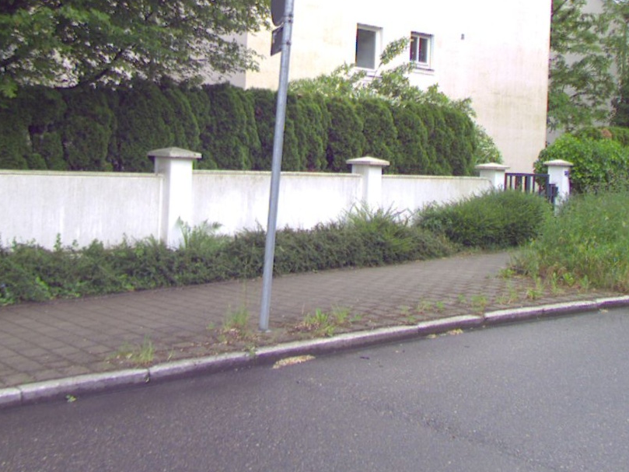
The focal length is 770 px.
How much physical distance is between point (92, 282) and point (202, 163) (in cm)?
290

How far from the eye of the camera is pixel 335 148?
12.6m

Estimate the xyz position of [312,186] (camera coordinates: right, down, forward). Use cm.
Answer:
(-4, -72, 1145)

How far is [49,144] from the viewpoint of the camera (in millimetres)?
8695

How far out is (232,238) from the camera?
9.96m

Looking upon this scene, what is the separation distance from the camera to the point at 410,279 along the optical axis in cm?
944

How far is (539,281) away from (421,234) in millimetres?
2947

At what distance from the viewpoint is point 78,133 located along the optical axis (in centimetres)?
885

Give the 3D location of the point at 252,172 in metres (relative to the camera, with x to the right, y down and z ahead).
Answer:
(-0.86, -0.85, 10.54)

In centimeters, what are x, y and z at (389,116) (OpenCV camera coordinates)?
(126, -198, 1321)

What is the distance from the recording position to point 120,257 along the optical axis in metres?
8.61

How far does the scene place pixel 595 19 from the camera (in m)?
31.7

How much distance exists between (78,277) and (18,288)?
71 cm

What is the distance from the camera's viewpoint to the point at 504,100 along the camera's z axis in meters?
23.3

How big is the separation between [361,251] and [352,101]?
3354 millimetres

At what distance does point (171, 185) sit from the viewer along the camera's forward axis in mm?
9382

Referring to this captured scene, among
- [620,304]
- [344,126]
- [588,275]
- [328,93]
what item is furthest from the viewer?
[328,93]

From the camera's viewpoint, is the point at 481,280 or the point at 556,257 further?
the point at 556,257

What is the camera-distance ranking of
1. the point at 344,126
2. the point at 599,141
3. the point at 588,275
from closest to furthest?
the point at 588,275 → the point at 344,126 → the point at 599,141

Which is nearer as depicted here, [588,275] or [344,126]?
[588,275]

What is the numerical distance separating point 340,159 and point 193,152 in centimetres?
368

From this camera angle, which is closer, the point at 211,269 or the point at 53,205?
the point at 53,205

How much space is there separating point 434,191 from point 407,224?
1.01 meters
